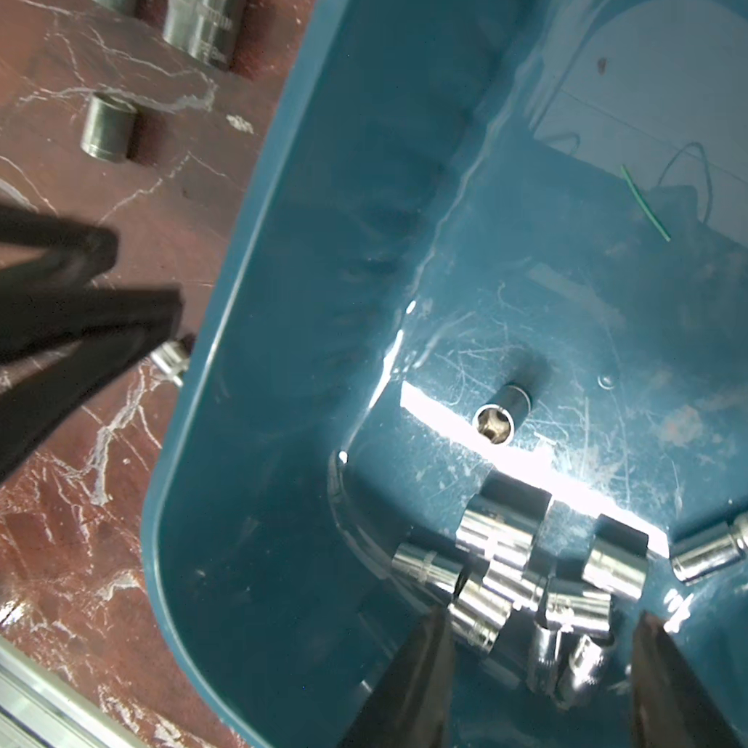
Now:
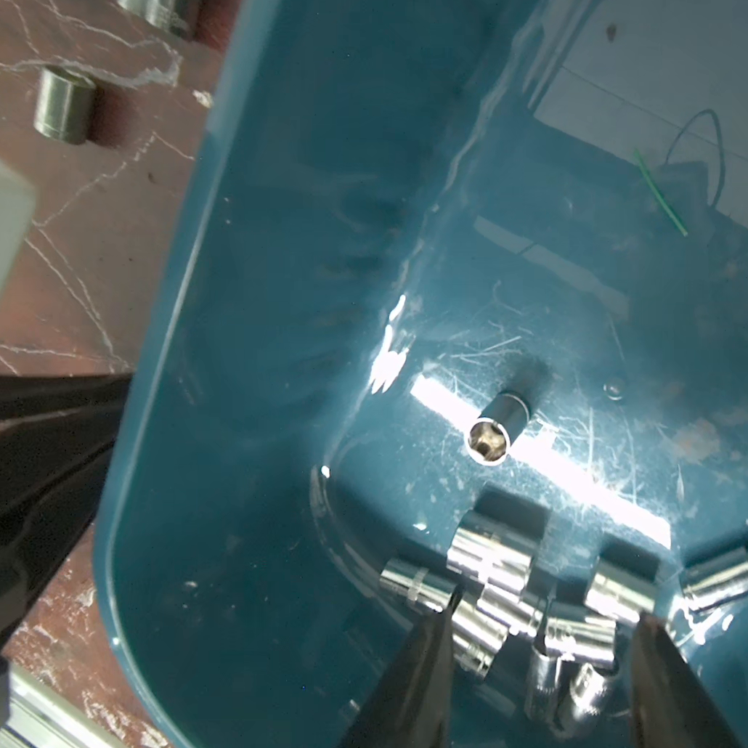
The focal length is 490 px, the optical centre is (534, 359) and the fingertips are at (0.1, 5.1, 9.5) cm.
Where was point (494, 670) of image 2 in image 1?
[499, 645]
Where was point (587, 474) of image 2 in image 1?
[583, 459]
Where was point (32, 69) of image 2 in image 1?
[77, 95]
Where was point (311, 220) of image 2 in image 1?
[339, 231]
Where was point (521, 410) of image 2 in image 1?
[523, 400]
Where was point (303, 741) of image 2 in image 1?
[322, 708]
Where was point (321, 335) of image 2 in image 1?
[341, 334]
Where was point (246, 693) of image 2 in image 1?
[270, 663]
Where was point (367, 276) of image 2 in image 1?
[384, 279]
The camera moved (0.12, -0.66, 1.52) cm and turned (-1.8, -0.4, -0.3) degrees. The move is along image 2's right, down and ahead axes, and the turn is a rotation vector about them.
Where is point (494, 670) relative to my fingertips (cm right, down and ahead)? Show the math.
Same point in image 1: (499, 645)
Lens distortion: small
Without the rotation = (499, 645) rotated by (1.8, 0.4, 0.3) degrees = (502, 624)
Parallax in y = 624 - 670 = -46 px
Pixels from centre = 624 - 359 = 265 px
Depth = (focal length * move down - pixels from centre * move ahead) / parallax = (490 * (-0.66) - 265 * 1.52) / (-46) = (-323.4 - 402.8) / (-46) = -726.2 / (-46) = 15.8 cm
Right of the camera: about -1.3 cm
Down from the camera: about 9.4 cm
From the fingertips = (right, down, depth) - fingertips = (-1.3, 9.4, 15.8) - (0.1, 5.1, 9.5) = (-1.4, 4.3, 6.3) cm
Between the fingers? no
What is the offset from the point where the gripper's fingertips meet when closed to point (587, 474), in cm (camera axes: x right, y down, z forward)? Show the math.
Same point in image 1: (583, 459)
Lens distortion: small
Without the rotation = (583, 459) rotated by (1.8, 0.4, 0.3) degrees = (586, 443)
Parallax in y = 443 - 474 = -31 px
Pixels from centre = 443 - 359 = 84 px
Depth = (focal length * move down - pixels from centre * move ahead) / parallax = (490 * (-0.66) - 84 * 1.52) / (-31) = (-323.4 - 127.68) / (-31) = -451.08 / (-31) = 14.6 cm
Right of the camera: about 1.5 cm
Down from the camera: about 3.2 cm
From the fingertips = (right, down, depth) - fingertips = (1.5, 3.2, 14.6) - (0.1, 5.1, 9.5) = (1.4, -1.9, 5.1) cm
Between the fingers? no
